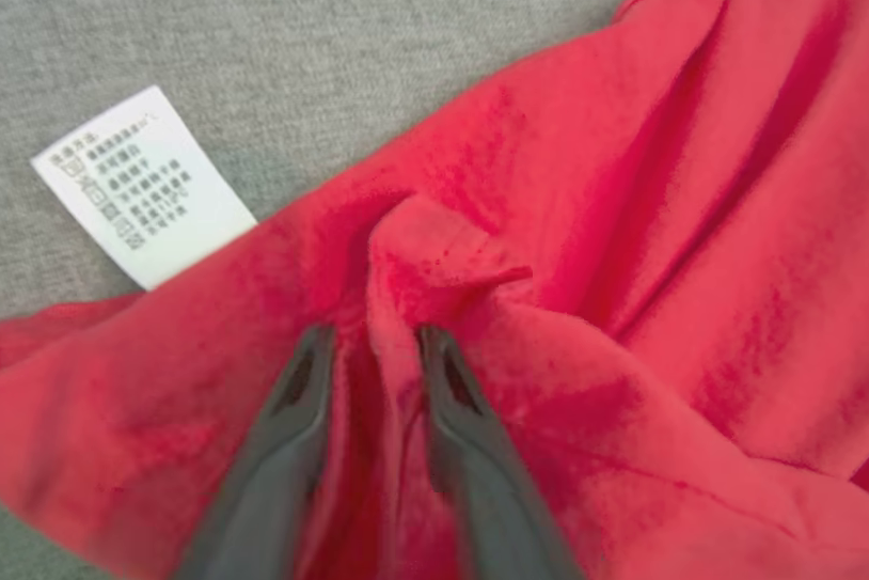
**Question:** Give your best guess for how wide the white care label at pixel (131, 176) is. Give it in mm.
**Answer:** About 27 millimetres.

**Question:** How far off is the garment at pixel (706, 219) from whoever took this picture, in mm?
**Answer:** About 131 millimetres.

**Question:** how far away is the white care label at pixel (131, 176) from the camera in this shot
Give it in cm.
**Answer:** About 9.9 centimetres.

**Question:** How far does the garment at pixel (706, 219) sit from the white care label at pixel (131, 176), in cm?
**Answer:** About 13.4 centimetres.

